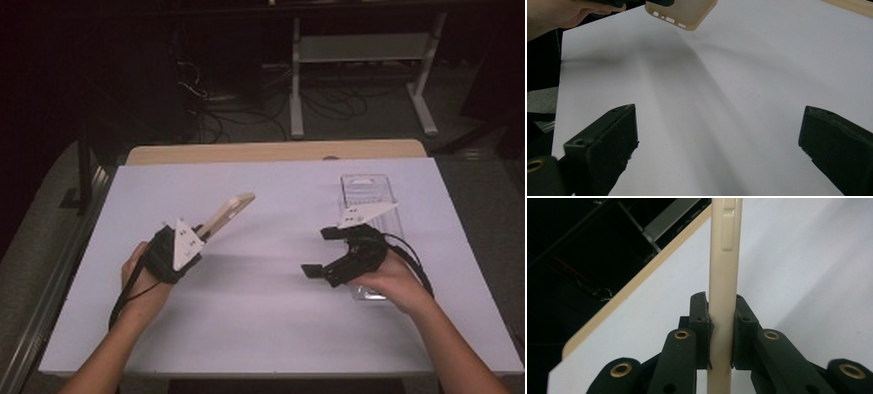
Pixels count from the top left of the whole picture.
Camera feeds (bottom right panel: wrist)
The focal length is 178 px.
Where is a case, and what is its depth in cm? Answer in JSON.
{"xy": [724, 271], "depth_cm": 8.0}
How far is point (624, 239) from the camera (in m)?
1.297
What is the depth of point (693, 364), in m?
0.057
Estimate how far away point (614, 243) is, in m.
1.224
